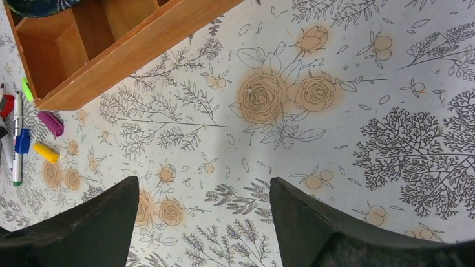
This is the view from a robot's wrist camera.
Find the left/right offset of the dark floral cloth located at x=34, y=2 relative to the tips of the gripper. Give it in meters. Left 0.149 m.
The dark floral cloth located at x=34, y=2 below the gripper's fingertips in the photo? No.
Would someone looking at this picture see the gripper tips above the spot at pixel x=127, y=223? Yes.
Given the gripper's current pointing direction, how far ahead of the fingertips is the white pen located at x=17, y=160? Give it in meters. Approx. 0.148 m.
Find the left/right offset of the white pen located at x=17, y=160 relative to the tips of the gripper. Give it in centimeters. Left 26.0 cm.
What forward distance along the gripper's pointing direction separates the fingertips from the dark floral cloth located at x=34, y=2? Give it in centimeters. Approx. 16.9 cm.
